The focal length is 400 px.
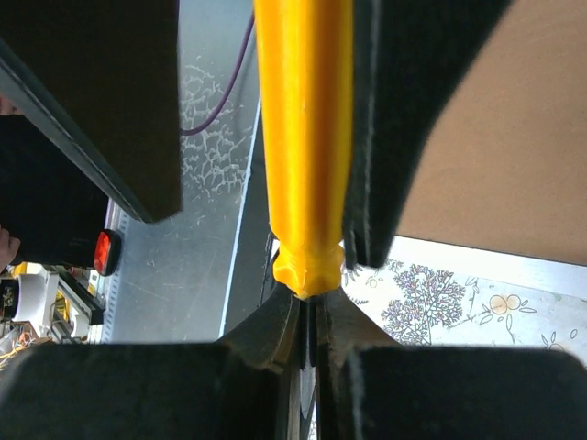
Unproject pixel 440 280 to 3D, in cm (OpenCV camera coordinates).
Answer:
(11.0, 4.5, 29.0)

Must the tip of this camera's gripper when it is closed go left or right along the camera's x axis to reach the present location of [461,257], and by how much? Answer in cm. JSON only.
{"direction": "right", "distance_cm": 10.6}

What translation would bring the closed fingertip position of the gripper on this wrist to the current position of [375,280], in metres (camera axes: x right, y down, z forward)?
(0.064, 0.031, 0.183)

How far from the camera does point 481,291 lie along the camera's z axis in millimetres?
268

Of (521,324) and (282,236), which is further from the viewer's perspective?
(521,324)

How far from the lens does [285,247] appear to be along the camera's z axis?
86mm

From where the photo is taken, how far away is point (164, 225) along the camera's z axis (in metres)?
0.62

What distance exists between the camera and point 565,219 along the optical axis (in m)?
0.22

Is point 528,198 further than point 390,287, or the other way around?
point 390,287

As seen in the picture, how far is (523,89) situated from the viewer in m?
0.24

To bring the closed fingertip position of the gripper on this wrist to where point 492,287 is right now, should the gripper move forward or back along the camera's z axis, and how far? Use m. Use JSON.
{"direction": "forward", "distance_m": 0.113}

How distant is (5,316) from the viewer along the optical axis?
912 millimetres

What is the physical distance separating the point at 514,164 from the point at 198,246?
0.41 metres

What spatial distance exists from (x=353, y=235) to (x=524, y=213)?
0.21 m

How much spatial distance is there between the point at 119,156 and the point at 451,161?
242mm

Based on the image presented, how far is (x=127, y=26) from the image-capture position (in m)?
0.08

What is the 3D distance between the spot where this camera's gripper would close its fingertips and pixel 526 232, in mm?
159

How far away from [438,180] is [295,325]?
0.22m

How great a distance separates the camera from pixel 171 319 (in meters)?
0.57

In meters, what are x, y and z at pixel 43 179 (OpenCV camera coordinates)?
(-0.530, -0.087, 0.862)

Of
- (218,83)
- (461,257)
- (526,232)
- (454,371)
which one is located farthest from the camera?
(218,83)

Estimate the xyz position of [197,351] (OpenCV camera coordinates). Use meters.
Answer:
(-0.008, 0.011, 0.034)

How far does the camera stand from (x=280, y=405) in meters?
0.05

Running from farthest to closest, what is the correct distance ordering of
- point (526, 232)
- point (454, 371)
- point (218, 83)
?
1. point (218, 83)
2. point (526, 232)
3. point (454, 371)

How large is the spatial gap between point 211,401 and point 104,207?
100.7 cm

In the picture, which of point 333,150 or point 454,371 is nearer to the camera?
point 454,371
